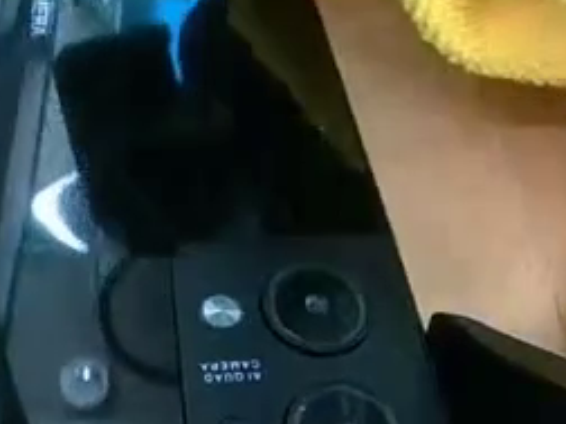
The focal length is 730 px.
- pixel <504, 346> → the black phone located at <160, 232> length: 46 millimeters
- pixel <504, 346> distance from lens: 101 millimeters
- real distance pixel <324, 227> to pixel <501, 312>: 30 millimeters
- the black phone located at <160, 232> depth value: 101 millimeters
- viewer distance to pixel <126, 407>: 86 millimeters
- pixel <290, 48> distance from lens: 127 millimeters
